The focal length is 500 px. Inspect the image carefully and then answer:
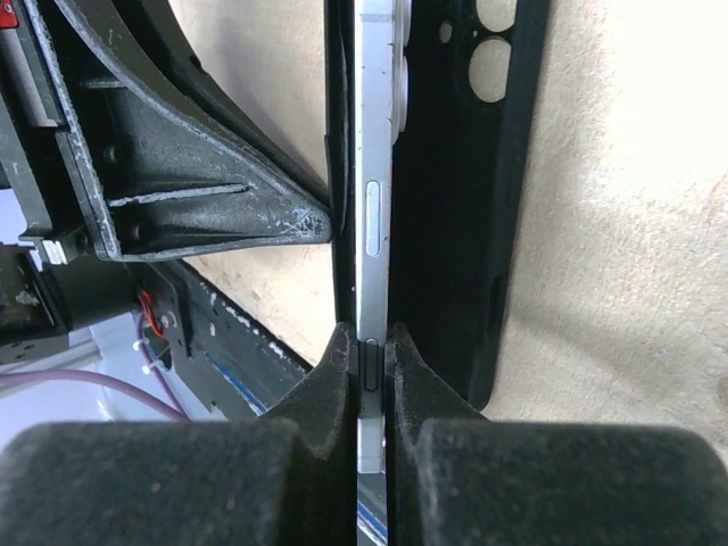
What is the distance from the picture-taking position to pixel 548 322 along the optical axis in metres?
0.146

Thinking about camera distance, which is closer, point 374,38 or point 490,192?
point 374,38

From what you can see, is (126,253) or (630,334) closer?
(630,334)

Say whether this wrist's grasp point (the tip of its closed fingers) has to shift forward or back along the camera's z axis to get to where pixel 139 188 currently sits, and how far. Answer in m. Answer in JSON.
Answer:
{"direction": "forward", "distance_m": 0.032}

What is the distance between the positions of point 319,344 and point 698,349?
0.174 meters

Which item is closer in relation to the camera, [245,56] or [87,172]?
[87,172]

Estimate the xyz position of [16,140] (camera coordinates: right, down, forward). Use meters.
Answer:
(-0.111, -0.042, 0.160)

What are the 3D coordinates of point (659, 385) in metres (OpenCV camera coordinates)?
(0.078, 0.029, 0.126)

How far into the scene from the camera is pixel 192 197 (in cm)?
18.4

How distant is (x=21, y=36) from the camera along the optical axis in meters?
0.149

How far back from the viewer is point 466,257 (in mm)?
154

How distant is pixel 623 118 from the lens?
0.112 meters

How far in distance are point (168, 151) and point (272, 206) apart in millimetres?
40

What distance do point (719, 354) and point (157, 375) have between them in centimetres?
48.0

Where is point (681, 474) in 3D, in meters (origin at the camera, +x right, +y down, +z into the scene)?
(0.021, 0.013, 0.031)

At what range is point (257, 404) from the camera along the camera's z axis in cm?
33.0

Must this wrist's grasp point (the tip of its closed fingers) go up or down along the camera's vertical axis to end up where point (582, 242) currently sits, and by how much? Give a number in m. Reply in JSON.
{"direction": "up", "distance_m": 0.026}

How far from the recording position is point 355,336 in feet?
0.421

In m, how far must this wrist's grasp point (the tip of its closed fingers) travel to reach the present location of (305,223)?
0.056

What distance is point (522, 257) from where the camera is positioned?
14.6 centimetres

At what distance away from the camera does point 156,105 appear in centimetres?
16.0

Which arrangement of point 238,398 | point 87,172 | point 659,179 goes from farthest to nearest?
1. point 238,398
2. point 87,172
3. point 659,179

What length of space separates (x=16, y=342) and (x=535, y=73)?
0.374m

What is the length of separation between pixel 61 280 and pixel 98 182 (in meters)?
0.253

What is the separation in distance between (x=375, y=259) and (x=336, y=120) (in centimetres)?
8.5

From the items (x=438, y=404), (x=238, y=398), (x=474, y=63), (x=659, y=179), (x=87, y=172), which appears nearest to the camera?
(x=438, y=404)

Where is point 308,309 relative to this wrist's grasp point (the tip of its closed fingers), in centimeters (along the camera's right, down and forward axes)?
(-3.1, 0.1, 10.2)
